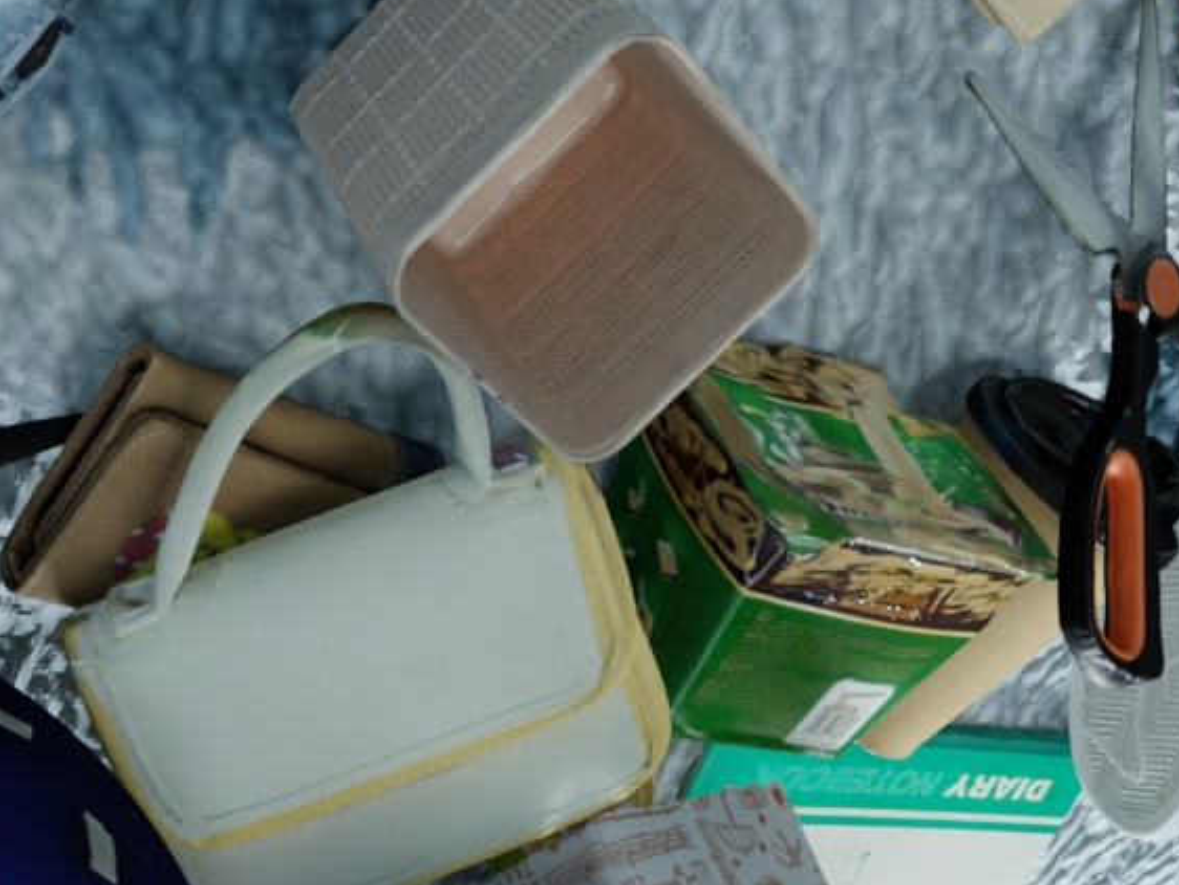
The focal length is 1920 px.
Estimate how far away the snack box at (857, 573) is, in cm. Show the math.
Opposite edges: (674, 727), (971, 447)
Real size ≈ 13.5 cm
Size in pixels = √((971 − 674)² + (727 − 447)²) = 408 px
Distance from the camera = focal length × real size ÷ size in pixels = 1920 × 13.5 ÷ 408 = 63.5 cm
